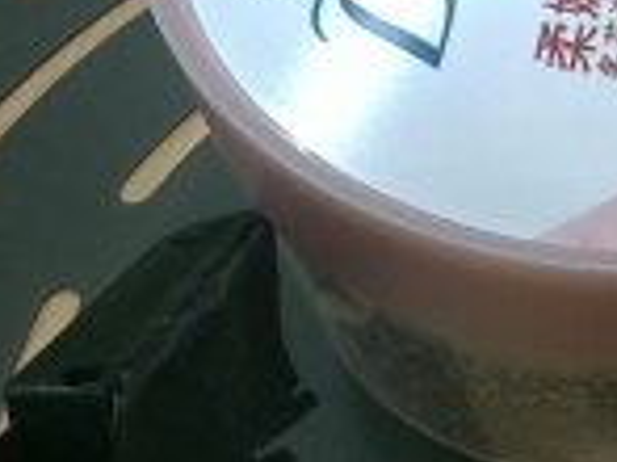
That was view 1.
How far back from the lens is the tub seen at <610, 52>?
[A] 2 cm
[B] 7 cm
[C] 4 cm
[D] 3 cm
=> B
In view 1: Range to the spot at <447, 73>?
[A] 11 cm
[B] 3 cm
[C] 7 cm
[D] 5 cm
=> C
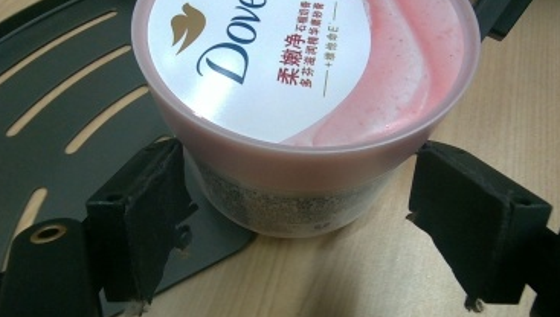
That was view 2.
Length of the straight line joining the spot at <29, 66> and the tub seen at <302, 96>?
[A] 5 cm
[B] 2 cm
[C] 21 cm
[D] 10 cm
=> C
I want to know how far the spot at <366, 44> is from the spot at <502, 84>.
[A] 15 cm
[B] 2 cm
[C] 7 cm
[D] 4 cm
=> A
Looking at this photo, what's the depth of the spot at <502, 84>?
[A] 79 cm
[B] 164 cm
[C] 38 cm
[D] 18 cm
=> D
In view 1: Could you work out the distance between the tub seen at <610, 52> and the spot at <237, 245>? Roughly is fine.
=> 4 cm.
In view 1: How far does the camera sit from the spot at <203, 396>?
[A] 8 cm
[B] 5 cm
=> A
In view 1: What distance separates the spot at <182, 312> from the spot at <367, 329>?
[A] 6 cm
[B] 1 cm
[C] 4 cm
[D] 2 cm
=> D
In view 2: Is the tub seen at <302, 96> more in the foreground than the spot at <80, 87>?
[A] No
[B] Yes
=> B
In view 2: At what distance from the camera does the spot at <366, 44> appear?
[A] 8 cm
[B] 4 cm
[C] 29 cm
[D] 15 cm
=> A
